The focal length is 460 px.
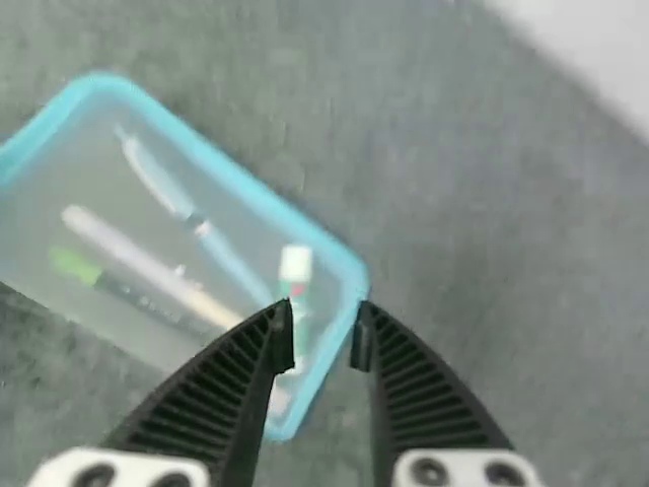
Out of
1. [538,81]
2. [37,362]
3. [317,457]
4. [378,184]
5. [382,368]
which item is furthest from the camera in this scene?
[538,81]

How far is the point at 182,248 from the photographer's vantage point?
298mm

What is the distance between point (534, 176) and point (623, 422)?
8.69 inches

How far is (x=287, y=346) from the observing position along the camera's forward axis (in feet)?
0.408

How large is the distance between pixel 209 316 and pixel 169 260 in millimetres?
44

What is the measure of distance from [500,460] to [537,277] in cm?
33.8

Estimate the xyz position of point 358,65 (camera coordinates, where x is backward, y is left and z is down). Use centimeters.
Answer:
(-36.3, -1.9, -14.1)

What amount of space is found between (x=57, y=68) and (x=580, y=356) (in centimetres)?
44.3

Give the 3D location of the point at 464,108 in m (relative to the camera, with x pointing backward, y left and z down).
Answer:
(-0.387, -0.110, -0.115)

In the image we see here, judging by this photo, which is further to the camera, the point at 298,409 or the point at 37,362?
the point at 298,409

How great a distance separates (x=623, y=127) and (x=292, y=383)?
1.272 feet

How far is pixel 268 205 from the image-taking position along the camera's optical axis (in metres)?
0.316

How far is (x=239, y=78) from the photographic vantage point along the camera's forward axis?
0.331 metres

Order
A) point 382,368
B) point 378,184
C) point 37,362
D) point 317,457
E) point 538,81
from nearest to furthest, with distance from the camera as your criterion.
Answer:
point 382,368 < point 37,362 < point 317,457 < point 378,184 < point 538,81

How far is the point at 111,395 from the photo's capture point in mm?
275

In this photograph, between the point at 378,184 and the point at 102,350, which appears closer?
the point at 102,350

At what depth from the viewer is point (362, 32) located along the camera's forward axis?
369 millimetres

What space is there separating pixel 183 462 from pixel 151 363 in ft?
0.754

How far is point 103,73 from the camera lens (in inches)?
11.94

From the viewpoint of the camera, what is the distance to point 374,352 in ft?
0.348

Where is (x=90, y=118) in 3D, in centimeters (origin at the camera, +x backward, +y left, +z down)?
(-27.6, 14.6, -7.5)

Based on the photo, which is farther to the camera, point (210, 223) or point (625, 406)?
point (625, 406)

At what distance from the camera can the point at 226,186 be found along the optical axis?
30.9cm
